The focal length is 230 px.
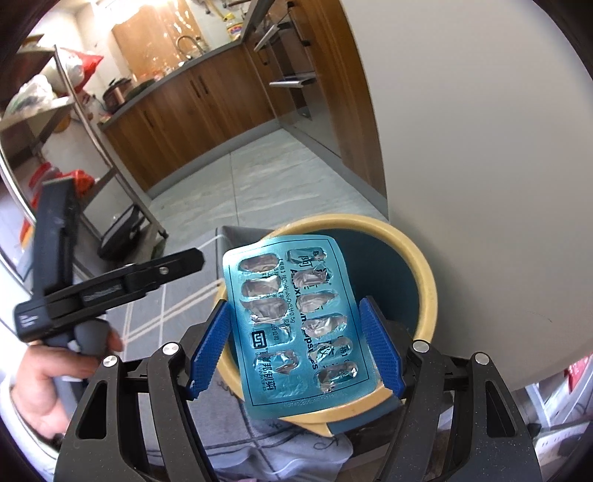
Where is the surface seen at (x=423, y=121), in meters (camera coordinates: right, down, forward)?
(0.107, -0.104, 0.151)

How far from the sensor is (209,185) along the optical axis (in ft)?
4.186

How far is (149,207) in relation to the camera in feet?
4.885

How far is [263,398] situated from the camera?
91 millimetres

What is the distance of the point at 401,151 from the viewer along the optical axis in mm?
209

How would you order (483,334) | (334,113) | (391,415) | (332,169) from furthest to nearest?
(332,169) > (334,113) > (391,415) > (483,334)

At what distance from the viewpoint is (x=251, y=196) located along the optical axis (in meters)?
0.985

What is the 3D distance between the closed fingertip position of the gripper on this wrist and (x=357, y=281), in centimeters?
24.4

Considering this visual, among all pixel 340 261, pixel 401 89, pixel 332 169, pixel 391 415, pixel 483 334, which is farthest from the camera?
pixel 332 169

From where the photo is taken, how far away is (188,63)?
41.07 inches

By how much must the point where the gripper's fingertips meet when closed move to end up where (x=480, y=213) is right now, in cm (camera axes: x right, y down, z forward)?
(14.3, -6.1, 0.7)

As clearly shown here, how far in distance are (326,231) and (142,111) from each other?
1682mm

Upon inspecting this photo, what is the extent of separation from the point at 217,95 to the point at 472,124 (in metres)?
1.652

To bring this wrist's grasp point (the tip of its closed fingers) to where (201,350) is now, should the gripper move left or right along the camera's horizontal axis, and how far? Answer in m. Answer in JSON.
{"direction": "left", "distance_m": 0.037}

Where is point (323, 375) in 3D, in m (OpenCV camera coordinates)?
(0.013, 0.063, 0.097)

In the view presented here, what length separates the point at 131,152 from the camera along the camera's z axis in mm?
1293

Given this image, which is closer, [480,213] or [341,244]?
[480,213]

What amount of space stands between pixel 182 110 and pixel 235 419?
172.1 centimetres

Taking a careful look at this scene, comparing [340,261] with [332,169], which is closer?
[340,261]

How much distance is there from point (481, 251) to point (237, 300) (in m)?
0.195

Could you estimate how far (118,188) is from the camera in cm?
117.1

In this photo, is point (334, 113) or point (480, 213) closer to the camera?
point (480, 213)

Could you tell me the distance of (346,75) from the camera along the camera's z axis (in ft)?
1.259

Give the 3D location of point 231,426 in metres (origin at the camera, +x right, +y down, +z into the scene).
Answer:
(-0.072, 0.200, 0.186)

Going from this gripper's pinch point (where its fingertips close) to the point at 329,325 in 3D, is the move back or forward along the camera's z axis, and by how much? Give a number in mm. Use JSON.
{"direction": "back", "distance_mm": 21}

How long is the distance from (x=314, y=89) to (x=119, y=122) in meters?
1.509

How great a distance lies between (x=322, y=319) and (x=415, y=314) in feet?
0.523
